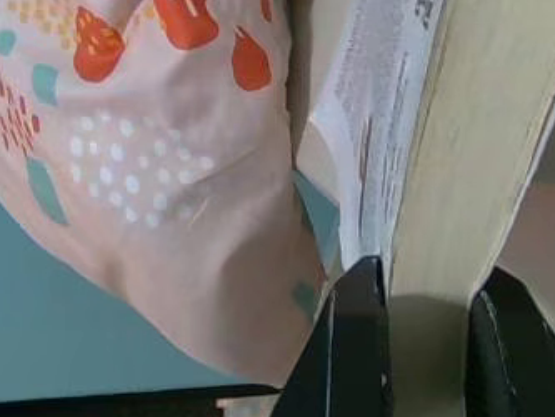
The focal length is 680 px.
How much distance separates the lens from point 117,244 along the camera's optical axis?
347 millimetres

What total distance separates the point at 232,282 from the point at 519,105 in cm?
29.0

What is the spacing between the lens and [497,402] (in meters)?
0.07

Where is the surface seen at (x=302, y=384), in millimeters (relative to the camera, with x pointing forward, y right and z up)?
(76, 3, -19)

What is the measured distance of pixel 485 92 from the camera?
0.07 m

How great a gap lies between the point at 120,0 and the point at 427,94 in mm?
249

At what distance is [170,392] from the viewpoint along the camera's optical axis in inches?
37.94

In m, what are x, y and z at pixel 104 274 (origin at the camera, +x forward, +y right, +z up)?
(0.367, -0.088, -0.034)

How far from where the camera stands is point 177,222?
1.098 ft

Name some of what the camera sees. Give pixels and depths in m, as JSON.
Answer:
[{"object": "book", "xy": [500, 45], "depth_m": 0.071}]

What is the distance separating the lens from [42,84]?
1.094 feet

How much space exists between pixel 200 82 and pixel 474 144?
242mm

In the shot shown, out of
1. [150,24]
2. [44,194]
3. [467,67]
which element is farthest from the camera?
[44,194]

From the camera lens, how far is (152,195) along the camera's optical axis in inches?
12.99

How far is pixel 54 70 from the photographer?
328mm

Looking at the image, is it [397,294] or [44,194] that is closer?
[397,294]

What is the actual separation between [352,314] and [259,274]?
283 mm
